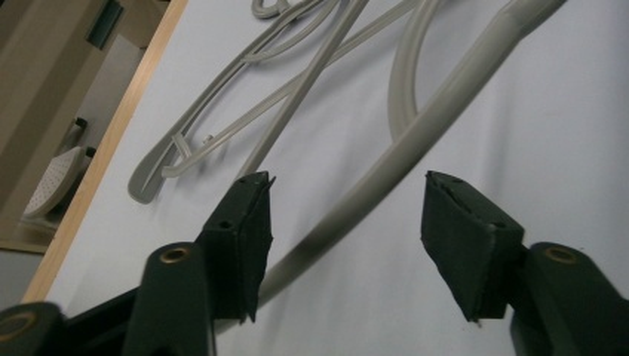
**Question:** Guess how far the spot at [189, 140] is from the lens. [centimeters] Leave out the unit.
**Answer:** 32.6

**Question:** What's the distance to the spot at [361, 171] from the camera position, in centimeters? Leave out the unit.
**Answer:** 22.1

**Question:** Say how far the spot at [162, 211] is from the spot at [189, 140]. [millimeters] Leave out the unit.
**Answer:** 75

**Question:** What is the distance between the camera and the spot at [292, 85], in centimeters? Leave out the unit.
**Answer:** 26.6

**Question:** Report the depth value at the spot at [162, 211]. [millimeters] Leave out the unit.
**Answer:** 307

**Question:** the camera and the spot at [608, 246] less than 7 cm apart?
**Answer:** no

